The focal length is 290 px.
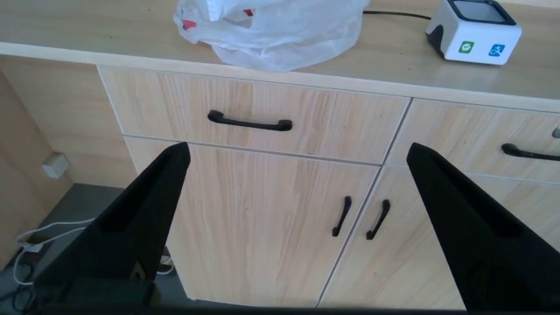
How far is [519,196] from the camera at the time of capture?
0.526m

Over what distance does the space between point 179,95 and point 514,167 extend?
1.797ft

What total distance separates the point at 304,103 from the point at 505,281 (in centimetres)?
37.3

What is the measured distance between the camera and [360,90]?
1.321 ft

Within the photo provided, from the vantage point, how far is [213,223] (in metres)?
0.668

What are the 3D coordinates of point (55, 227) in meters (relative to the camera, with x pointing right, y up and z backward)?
(-0.989, -0.280, -1.248)

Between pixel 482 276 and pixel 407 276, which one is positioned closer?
pixel 482 276

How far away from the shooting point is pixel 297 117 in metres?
0.445

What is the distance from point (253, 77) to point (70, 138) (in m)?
1.155

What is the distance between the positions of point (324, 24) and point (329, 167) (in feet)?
0.764

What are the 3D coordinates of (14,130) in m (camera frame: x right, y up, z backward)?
(-0.998, 0.121, -1.067)

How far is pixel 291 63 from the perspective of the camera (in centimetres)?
38.7

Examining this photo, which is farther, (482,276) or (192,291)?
(192,291)

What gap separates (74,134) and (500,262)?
1430 mm

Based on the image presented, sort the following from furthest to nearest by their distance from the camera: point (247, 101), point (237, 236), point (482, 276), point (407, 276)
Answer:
point (407, 276) → point (237, 236) → point (247, 101) → point (482, 276)

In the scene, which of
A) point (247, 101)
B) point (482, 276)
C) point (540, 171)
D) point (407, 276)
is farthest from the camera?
point (407, 276)

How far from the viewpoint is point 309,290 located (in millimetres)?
875

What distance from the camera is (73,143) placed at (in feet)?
3.956

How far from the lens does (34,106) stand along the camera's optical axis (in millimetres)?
1085

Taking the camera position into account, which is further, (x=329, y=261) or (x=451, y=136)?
(x=329, y=261)

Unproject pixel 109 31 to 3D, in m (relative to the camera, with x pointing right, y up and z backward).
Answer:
(-0.274, 0.209, -0.453)

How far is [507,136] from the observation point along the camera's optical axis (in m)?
0.438

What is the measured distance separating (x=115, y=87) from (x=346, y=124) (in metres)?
0.357
